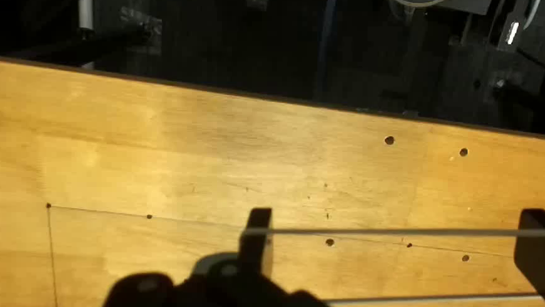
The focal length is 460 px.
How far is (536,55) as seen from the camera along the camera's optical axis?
115.6 cm

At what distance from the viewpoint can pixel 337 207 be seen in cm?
49.3

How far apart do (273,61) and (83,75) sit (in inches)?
30.87

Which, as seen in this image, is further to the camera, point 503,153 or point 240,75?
point 240,75

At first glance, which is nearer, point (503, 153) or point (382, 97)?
point (503, 153)

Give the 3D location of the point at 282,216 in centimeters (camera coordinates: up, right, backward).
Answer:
(-6.8, 1.1, -49.9)

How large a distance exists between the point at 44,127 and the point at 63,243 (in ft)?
0.43

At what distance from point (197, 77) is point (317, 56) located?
1.027 ft

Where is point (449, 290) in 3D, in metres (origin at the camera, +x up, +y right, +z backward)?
(-0.162, 0.210, -0.528)

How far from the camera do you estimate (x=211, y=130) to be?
46.7 cm

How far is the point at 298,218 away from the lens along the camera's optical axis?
49.9 centimetres

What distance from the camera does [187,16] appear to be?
116.0 centimetres

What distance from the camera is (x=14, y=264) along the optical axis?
531 mm

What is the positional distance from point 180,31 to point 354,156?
82.6cm

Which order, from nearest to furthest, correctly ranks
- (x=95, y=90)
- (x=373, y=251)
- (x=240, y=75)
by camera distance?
(x=95, y=90) → (x=373, y=251) → (x=240, y=75)

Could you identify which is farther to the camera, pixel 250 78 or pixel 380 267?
pixel 250 78

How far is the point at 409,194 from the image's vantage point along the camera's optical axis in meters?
0.48

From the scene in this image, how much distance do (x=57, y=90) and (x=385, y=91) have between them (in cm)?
92.0

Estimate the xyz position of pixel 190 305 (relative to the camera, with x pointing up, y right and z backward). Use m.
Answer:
(-0.036, -0.019, -0.111)

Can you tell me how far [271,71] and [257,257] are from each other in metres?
1.11

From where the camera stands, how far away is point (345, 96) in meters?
1.23

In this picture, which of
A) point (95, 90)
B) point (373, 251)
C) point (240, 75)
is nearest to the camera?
point (95, 90)

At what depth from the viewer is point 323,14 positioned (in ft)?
3.78
